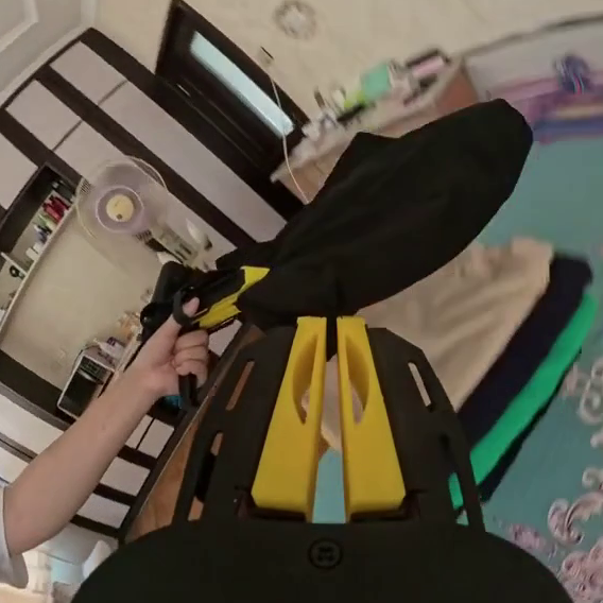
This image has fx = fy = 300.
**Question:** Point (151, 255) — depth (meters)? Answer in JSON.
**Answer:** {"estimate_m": 2.76}

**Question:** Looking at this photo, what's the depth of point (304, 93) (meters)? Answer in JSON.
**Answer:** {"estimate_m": 1.75}

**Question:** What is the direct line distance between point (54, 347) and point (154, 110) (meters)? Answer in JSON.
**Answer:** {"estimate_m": 2.39}

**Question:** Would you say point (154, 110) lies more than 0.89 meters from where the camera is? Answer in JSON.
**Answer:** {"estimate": true}

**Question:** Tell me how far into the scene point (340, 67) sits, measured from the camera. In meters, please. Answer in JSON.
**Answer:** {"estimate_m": 1.43}

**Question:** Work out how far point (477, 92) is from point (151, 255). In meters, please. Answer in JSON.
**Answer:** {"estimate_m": 2.91}

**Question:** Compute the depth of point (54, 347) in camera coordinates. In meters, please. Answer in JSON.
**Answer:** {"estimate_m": 2.36}

